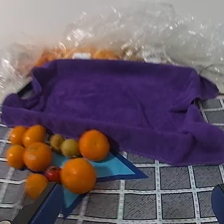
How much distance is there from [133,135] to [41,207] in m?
0.184

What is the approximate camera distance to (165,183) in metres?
0.222

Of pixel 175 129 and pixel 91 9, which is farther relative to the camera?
pixel 91 9

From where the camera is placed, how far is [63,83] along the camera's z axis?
0.441m

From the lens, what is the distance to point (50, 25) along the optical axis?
56.2 cm

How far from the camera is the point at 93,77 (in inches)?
17.56

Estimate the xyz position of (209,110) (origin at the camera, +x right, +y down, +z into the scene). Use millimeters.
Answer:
(170, -5, 321)

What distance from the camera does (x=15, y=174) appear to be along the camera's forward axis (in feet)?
0.828

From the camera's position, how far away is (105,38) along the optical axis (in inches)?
19.78

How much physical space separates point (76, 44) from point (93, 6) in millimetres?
127

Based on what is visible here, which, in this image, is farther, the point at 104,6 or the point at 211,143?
the point at 104,6

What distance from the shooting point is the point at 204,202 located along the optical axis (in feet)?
0.628

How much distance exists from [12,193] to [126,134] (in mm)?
173

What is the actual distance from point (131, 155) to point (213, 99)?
7.86 inches

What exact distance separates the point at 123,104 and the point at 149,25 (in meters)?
0.253

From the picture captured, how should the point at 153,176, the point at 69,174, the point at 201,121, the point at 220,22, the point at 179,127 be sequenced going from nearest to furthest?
the point at 69,174, the point at 153,176, the point at 201,121, the point at 179,127, the point at 220,22

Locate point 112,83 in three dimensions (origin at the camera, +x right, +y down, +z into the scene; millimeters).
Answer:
(1, -60, 416)

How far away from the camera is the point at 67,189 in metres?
0.229

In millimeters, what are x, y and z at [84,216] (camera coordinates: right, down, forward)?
(-33, 112, 196)

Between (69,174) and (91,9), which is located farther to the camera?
(91,9)

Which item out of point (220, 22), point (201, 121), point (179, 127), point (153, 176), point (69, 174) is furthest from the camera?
point (220, 22)

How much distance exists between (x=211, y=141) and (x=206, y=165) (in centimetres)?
3.3

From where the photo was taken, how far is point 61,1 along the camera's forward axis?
0.515 meters
